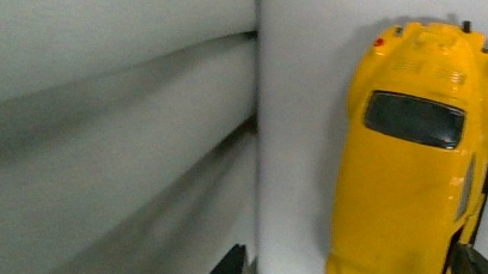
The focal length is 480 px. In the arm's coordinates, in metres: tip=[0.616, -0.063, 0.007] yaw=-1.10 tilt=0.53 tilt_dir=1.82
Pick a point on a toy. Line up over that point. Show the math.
Toy: pixel (432, 92)
Going straight down, the gripper lands at: (390, 188)
Gap right in the image ≈ 0.006 m
Gap up in the image ≈ 0.026 m
Image right, in the arm's axes = (cos(yaw), sin(yaw)) = (cos(-1.10), sin(-1.10)) = (0.454, -0.891)
Image up, in the arm's axes = (-sin(yaw), cos(yaw)) = (0.891, 0.454)
Move = gap right * image right + gap up * image up = 0.006 * (0.454, -0.891) + 0.026 * (0.891, 0.454) = (0.026, 0.006) m
Target = tip + move = (0.616, -0.063) + (0.026, 0.006) = (0.642, -0.057) m
Distance to move = sqrt(0.026^2 + 0.006^2) = 0.027 m
Lined up before the move (within 0.02 m)? 0.027 >= 0.02, so no
